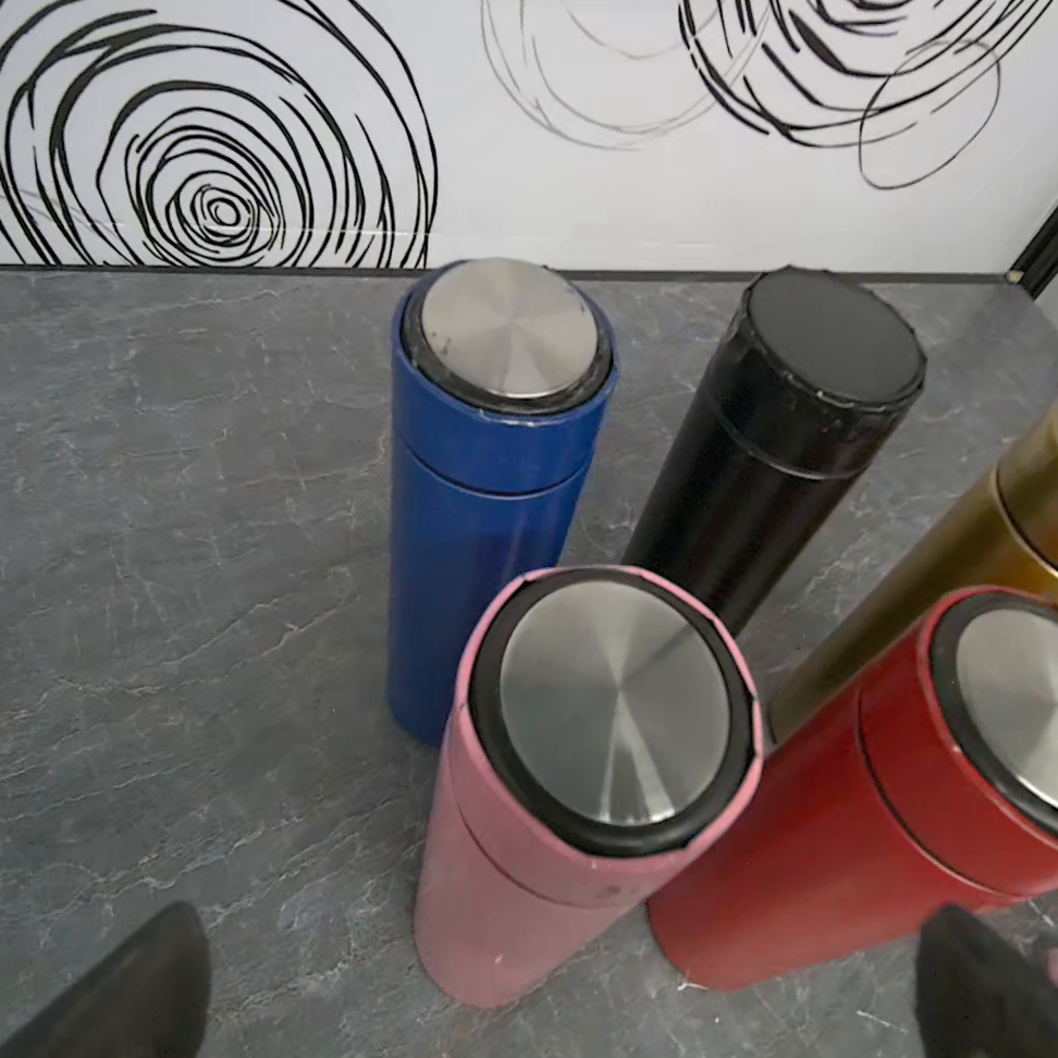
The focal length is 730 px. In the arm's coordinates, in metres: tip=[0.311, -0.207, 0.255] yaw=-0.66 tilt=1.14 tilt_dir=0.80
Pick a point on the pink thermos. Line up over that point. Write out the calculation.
Pink thermos: at (521, 873)
Spot straight below the gripper: (421, 1057)
Error right in the image ~ 0.002 m
Error up in the image ~ 0.018 m
Image right, in the arm's axes = (cos(yaw), sin(yaw)) = (cos(-0.66), sin(-0.66)) = (0.790, -0.613)
Image up, in the arm's axes = (-sin(yaw), cos(yaw)) = (0.613, 0.790)
Move = error right * image right + error up * image up = 0.002 * (0.790, -0.613) + 0.018 * (0.613, 0.790) = (0.013, 0.013) m
Goal = tip + move = (0.311, -0.207) + (0.013, 0.013) = (0.324, -0.194) m
Distance to move = sqrt(0.013**2 + 0.013**2) = 0.018 m
Lined up before moving (within 0.02 m)? 0.018 < 0.02, so yes
